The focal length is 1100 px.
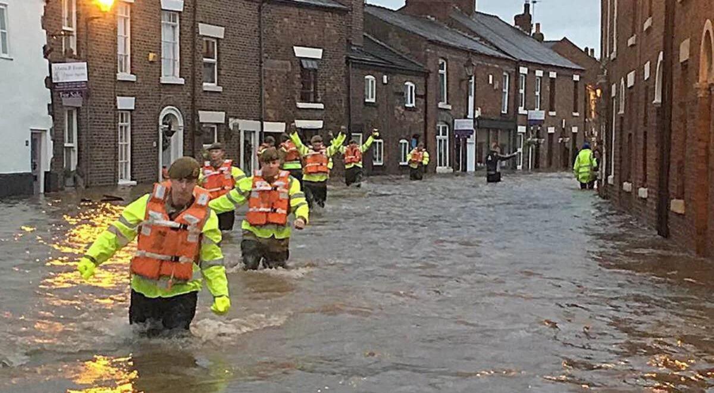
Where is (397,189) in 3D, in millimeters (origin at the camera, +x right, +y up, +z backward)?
(1316, 221, -35562)

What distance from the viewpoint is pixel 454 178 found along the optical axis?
152ft

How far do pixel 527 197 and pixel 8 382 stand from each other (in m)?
25.5

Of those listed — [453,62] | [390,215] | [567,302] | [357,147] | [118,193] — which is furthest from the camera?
[453,62]

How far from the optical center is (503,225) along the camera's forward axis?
71.6 ft

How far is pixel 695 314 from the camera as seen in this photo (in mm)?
11148

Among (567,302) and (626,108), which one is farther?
(626,108)

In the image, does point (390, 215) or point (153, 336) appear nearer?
point (153, 336)

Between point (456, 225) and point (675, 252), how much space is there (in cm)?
600

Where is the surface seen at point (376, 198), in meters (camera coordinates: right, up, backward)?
(0.53, -0.06, -30.12)

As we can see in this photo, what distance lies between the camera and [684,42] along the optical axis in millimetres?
16875

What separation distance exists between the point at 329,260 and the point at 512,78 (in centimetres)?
4693

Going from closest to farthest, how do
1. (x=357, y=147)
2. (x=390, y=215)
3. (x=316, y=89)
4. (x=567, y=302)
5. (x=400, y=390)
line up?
1. (x=400, y=390)
2. (x=567, y=302)
3. (x=390, y=215)
4. (x=357, y=147)
5. (x=316, y=89)

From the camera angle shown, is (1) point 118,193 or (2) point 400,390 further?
(1) point 118,193

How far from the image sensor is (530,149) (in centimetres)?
6338

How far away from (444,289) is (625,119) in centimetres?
1335

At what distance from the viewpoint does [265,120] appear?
3925cm

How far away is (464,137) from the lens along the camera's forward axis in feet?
182

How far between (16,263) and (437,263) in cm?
571

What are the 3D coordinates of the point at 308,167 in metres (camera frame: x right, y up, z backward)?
(-1.04, 0.62, -23.56)

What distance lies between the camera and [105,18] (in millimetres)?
31625

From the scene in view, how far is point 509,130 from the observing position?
60.8 metres

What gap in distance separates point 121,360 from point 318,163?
49.6 ft
